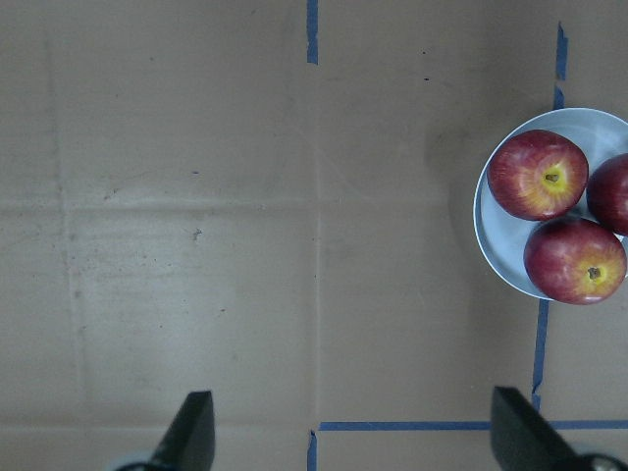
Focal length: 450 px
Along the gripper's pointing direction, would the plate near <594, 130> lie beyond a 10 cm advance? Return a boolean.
True
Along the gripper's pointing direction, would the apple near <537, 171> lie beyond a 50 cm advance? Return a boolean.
False
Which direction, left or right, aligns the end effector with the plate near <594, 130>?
Right.
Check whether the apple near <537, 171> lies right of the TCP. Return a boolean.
True
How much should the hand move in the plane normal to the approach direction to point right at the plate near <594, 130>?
Right: 25.2 cm, up: 13.3 cm.
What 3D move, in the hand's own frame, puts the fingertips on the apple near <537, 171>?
Right: 17.0 cm, up: 9.1 cm, forward: 22.4 cm.
